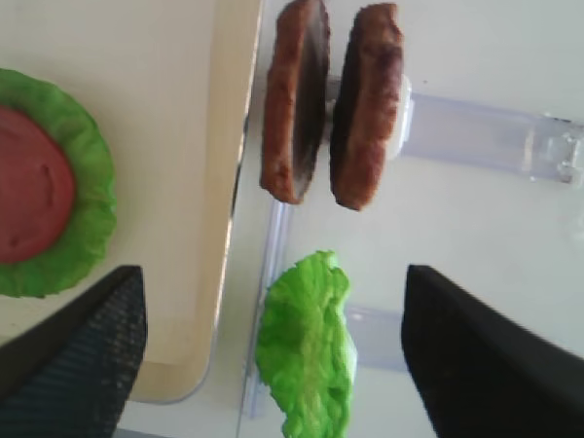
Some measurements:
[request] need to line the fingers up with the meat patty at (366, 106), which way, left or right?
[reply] right
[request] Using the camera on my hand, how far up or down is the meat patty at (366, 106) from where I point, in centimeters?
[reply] up: 3.6
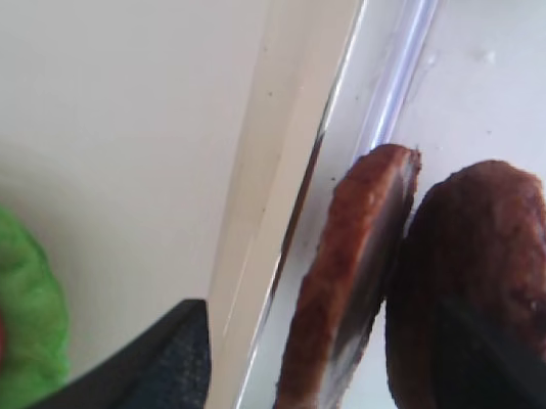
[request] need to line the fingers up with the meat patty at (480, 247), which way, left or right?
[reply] right
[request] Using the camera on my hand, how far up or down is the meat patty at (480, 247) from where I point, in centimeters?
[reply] up: 1.5
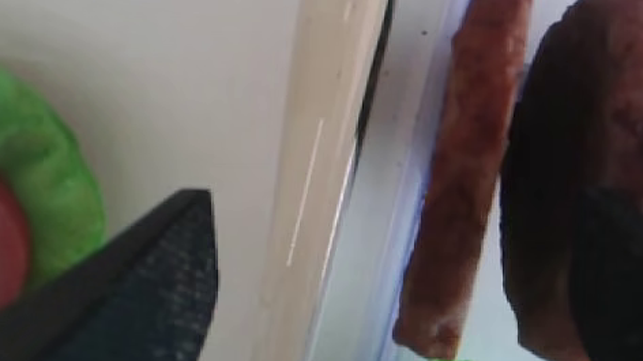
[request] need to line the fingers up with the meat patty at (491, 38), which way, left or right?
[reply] right
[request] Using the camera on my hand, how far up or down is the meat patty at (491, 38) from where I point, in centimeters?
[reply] up: 3.2
